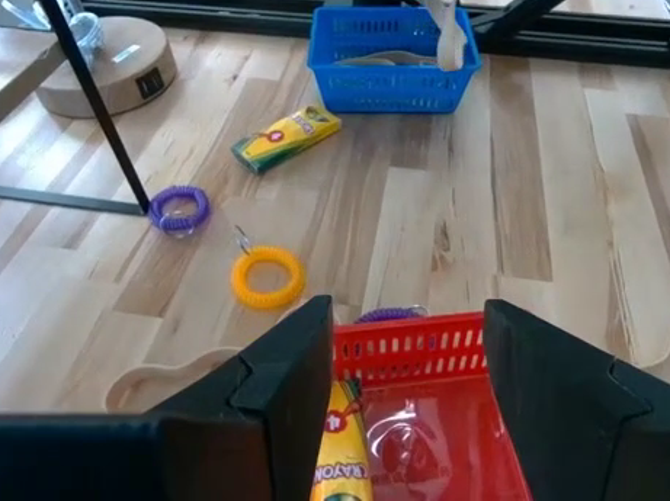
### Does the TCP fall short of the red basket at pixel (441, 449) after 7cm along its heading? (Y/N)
Y

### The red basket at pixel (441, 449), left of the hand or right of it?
I'd say right.

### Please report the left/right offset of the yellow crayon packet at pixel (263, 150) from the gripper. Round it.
My estimate is 10cm to the left.

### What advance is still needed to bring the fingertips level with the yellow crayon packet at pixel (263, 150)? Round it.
31cm from the fingertips.

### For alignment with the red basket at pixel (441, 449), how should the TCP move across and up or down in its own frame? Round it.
It's 3cm to the right and 14cm down.

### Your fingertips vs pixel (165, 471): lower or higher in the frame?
The fingertips are higher in the frame.

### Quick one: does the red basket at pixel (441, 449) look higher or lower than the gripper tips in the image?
In the image, the red basket at pixel (441, 449) appears lower than the gripper tips.

